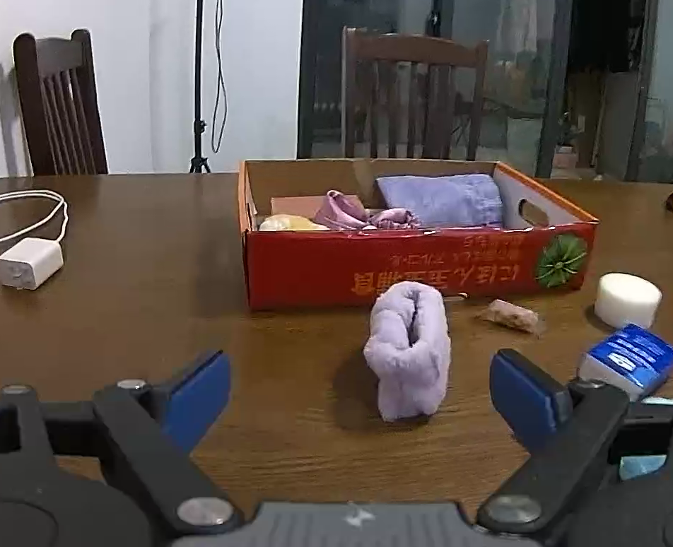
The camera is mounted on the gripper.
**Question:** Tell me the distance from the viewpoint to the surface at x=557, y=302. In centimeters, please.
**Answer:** 45.4

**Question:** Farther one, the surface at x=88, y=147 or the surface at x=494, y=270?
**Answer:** surface at x=88, y=147

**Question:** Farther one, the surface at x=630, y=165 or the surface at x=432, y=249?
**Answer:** surface at x=630, y=165

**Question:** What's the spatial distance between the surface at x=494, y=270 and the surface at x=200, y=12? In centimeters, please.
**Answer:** 158.0

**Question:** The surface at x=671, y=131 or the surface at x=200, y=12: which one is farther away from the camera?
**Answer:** surface at x=671, y=131

